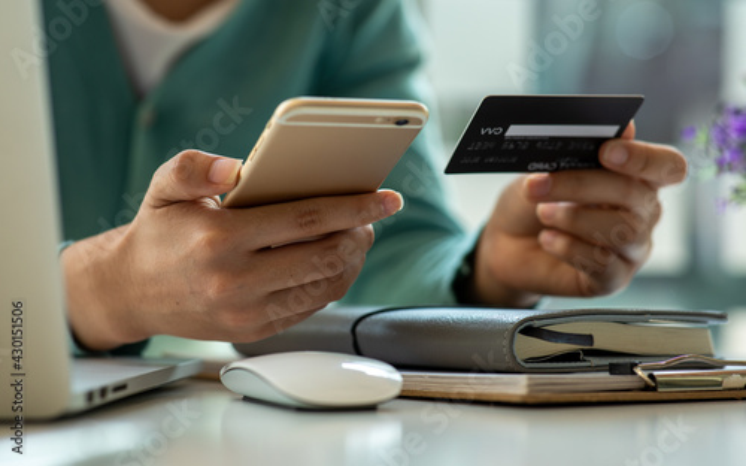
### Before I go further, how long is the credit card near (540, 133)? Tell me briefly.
Maybe 105 mm.

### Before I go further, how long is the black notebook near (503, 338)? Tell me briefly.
Maybe 241 mm.

